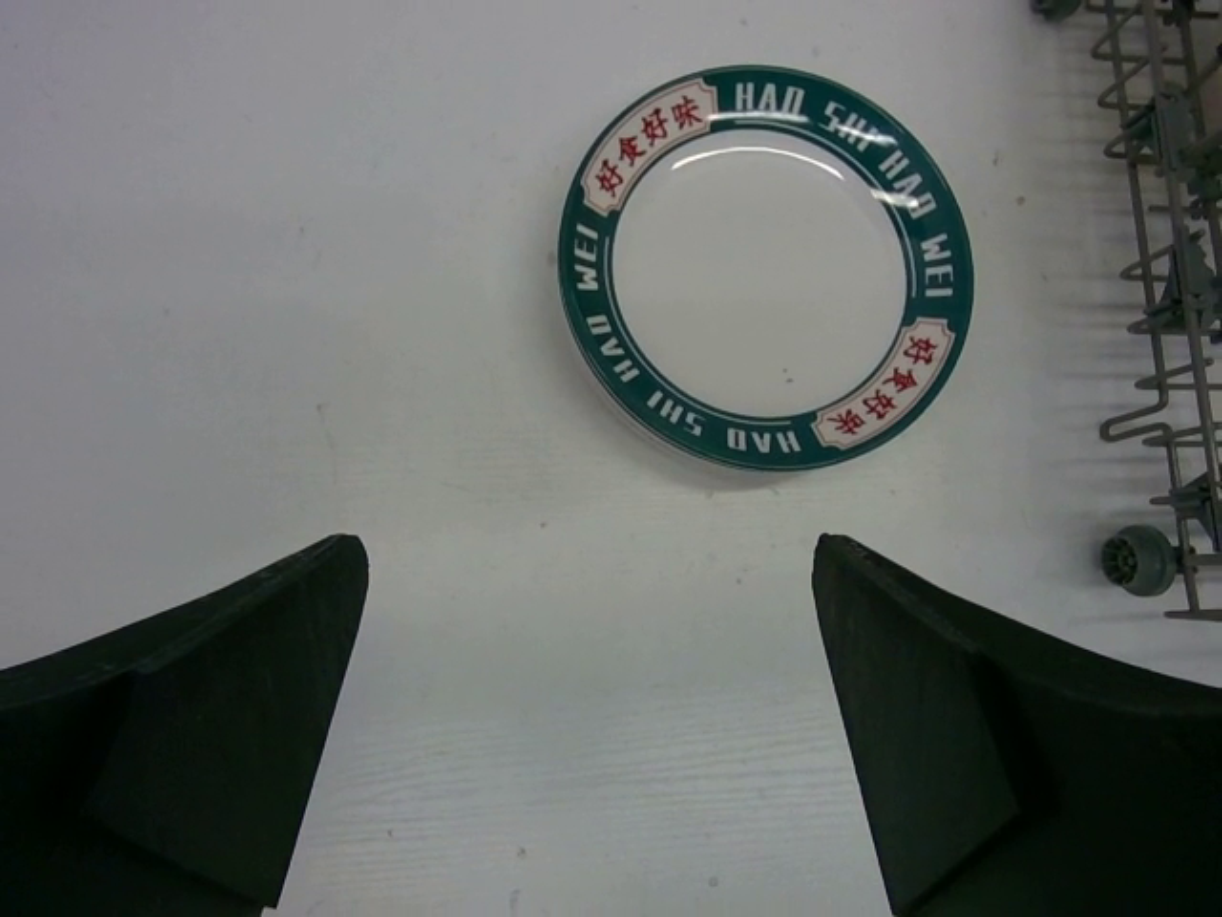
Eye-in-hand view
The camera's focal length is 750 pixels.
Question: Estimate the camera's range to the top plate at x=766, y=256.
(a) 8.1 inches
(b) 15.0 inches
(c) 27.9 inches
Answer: (b) 15.0 inches

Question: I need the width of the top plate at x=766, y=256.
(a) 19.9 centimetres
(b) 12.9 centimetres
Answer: (a) 19.9 centimetres

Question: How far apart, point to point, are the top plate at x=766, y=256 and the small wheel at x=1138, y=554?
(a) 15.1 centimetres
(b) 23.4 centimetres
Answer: (b) 23.4 centimetres

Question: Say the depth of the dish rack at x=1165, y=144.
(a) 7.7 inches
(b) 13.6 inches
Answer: (b) 13.6 inches

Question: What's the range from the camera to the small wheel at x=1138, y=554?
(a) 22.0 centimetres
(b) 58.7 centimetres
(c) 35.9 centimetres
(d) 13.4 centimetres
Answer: (c) 35.9 centimetres

